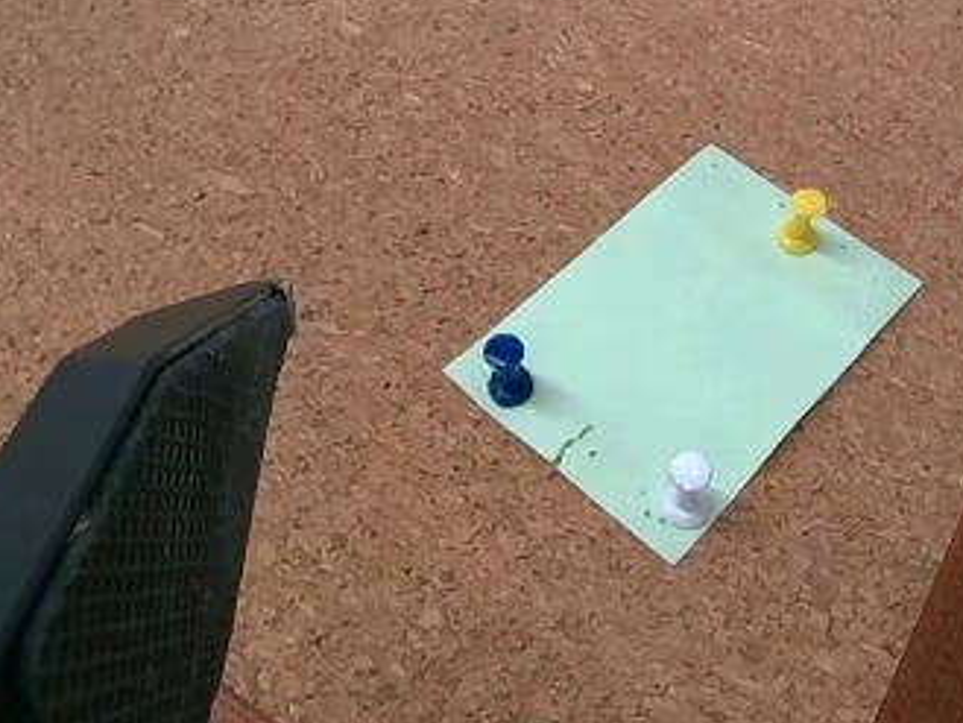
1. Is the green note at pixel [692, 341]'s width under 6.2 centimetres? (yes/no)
yes
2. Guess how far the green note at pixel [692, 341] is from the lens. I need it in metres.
It's roughly 0.202 metres from the lens.
